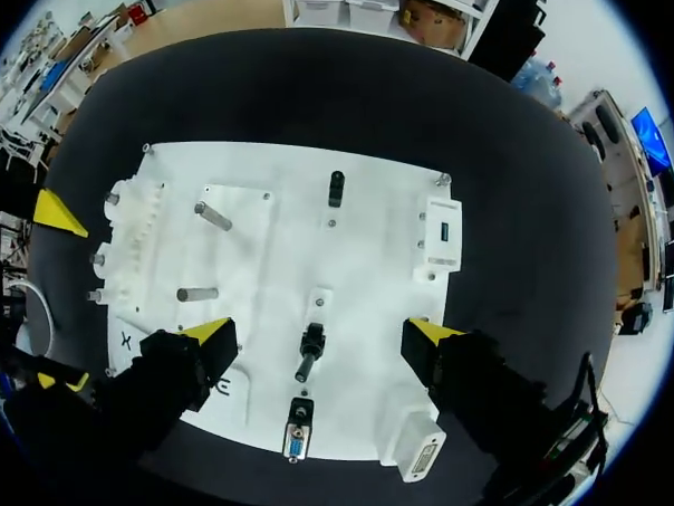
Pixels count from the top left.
Quick one: depth of point x=307, y=163? Answer in centimetres.

approximately 16.8 cm

Tell me if point x=356, y=387 is farther away than point x=320, y=156. Write 1 for yes and 0 for no.

0

how much farther is point x=519, y=136 compared to point x=200, y=161
Answer in centimetres.

approximately 2.7 cm

what depth is point x=362, y=247 at
Answer in centimetres.

approximately 16.0 cm

